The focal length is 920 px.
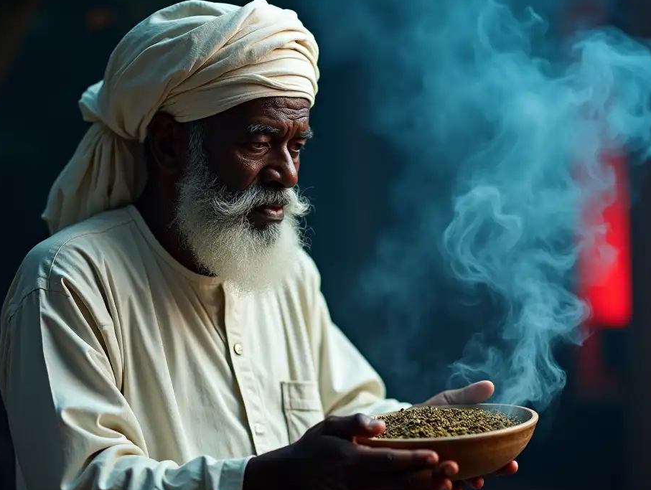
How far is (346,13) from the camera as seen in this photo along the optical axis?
30.6 feet

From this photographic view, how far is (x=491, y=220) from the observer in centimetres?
699

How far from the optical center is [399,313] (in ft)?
33.2

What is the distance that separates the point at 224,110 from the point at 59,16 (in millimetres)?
8670

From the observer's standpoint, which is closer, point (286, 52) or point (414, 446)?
point (414, 446)

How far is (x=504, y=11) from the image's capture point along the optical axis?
7.23 metres

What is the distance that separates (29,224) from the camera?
38.9ft

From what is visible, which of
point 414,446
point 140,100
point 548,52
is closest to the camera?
point 414,446

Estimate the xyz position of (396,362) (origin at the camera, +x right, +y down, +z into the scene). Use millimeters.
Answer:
(772, 1280, 9974)

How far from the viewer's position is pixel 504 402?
10.1ft

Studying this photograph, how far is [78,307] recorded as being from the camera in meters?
2.44

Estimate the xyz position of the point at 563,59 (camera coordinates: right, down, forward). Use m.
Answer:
(2.38, -1.86, 9.30)

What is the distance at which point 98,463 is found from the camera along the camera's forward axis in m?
2.21

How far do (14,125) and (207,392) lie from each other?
9403 millimetres

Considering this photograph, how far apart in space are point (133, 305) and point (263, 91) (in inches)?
28.5

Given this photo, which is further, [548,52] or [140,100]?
[548,52]

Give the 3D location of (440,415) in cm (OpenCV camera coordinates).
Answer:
(31, 47, 251)

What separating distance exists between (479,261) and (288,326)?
1.38 metres

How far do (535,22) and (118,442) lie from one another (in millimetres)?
7510

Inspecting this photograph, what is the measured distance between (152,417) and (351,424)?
698 millimetres

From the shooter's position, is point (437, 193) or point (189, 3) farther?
point (437, 193)

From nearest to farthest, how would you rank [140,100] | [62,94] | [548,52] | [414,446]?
[414,446], [140,100], [548,52], [62,94]

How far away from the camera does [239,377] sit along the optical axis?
2729mm
